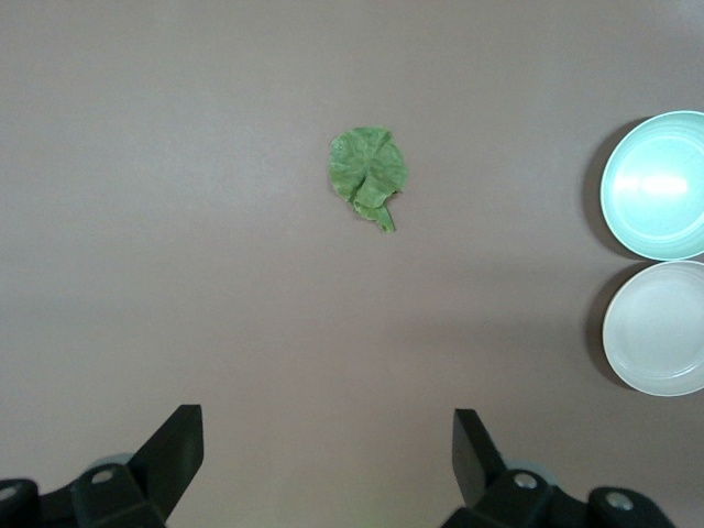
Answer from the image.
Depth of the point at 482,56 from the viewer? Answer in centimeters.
Around 57.5 cm
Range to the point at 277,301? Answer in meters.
Around 0.625 m
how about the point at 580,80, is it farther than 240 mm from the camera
Yes
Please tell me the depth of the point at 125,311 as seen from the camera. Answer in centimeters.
Around 63.1 cm
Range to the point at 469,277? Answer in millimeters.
Around 614 mm
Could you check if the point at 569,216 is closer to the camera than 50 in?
Yes
